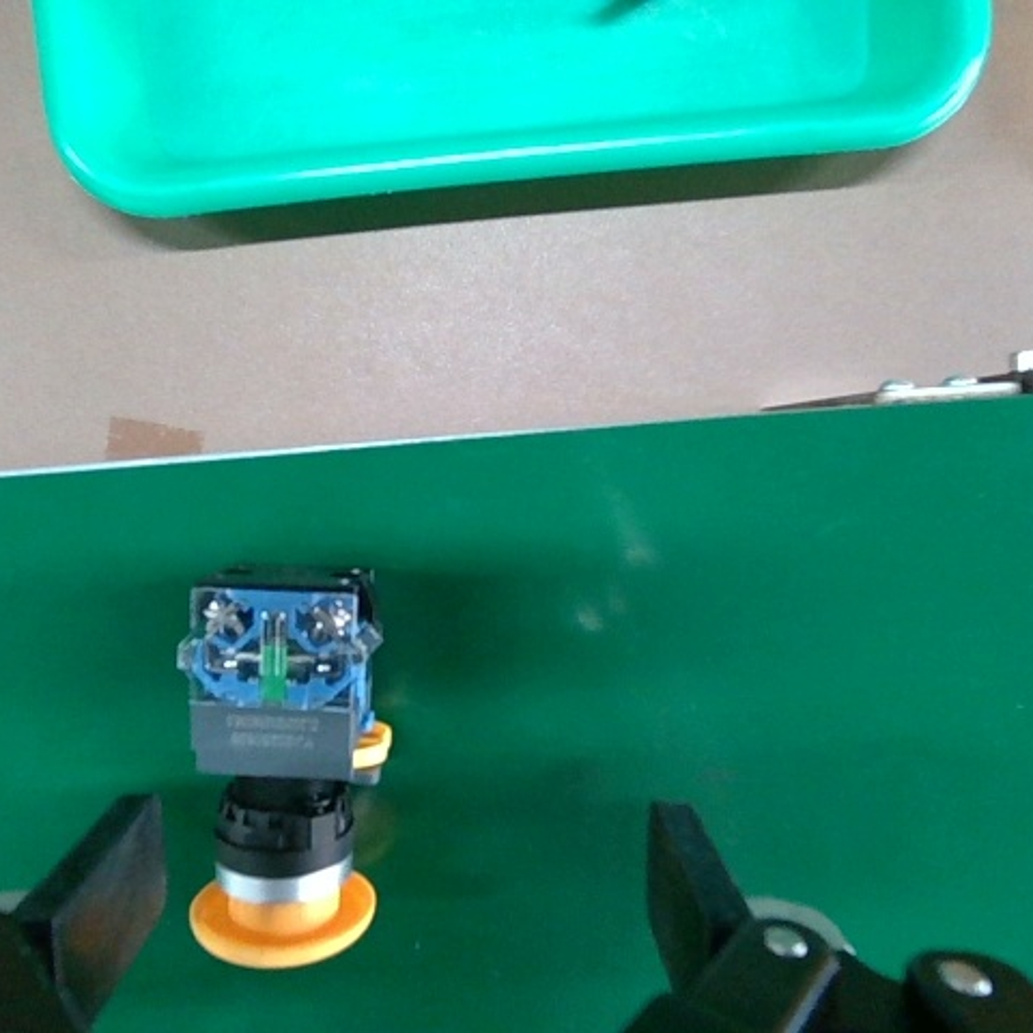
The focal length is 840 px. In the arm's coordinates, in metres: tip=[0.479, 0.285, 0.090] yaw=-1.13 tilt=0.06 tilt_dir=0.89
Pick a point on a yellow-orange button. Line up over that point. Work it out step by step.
Yellow-orange button: pixel (285, 784)
Spot straight below the gripper: (422, 776)
Error right in the picture ≈ -0.024 m
Error up in the picture ≈ 0.009 m
Picture right, in the arm's axes = (cos(yaw), sin(yaw)) = (cos(-1.13), sin(-1.13)) = (0.427, -0.904)
Picture up, in the arm's axes = (-sin(yaw), cos(yaw)) = (0.904, 0.427)
Move = error right × picture right + error up × picture up = -0.024 × (0.427, -0.904) + 0.009 × (0.904, 0.427) = (-0.002, 0.026) m
Goal = tip + move = (0.479, 0.285) + (-0.002, 0.026) = (0.477, 0.311) m
Length of the move = √((-0.002)² + 0.026²) = 0.026 m
Lined up before moving (within 0.02 m)? 0.026 ≥ 0.02, so no
